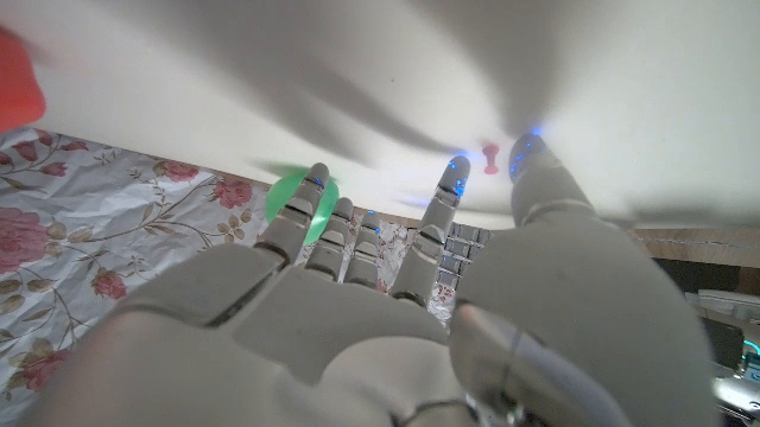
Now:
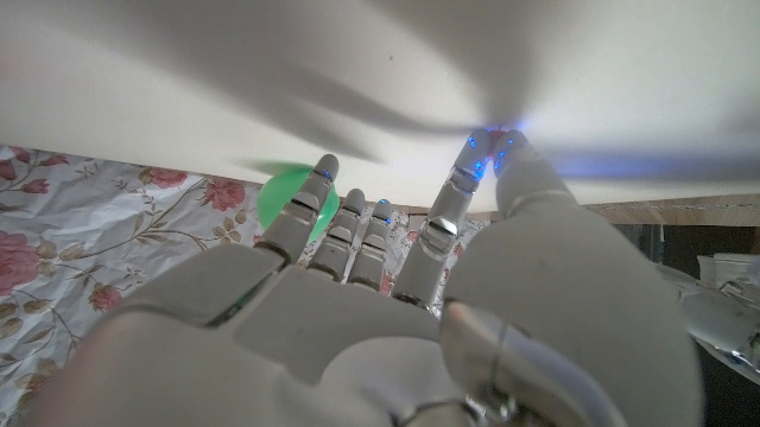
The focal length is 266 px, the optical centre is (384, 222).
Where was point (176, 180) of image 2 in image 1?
[187, 175]
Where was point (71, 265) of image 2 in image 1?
[78, 247]
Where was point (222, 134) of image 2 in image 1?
[250, 135]
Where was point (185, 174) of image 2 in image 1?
[197, 170]
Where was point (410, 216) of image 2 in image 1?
[408, 230]
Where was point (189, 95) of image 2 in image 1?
[232, 99]
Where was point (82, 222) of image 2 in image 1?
[93, 207]
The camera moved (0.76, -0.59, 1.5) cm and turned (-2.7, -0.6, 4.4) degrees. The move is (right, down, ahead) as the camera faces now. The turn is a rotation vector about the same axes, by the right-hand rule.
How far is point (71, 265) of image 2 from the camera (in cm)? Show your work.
In image 1: (78, 247)
Lens distortion: small
Without the rotation = (78, 247) rotated by (2.7, 0.6, -4.4) degrees = (88, 257)
Parallax in x = 88 - 71 = 17 px
Pixels from centre = 88 - 384 = -296 px
Depth = (focal length × move right - pixels from centre × move ahead) / parallax = (266 × 0.76 - (-296) × 1.5) / 17 = (202.16 - (-444)) / 17 = 646.16 / 17 = 38.0 cm
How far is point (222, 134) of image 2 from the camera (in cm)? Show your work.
In image 1: (250, 135)
Lens distortion: small
Without the rotation = (250, 135) rotated by (2.7, 0.6, -4.4) degrees = (245, 132)
Parallax in x = 245 - 222 = 23 px
Pixels from centre = 245 - 384 = -139 px
Depth = (focal length × move right - pixels from centre × move ahead) / parallax = (266 × 0.76 - (-139) × 1.5) / 23 = (202.16 - (-208.5)) / 23 = 410.66 / 23 = 17.9 cm
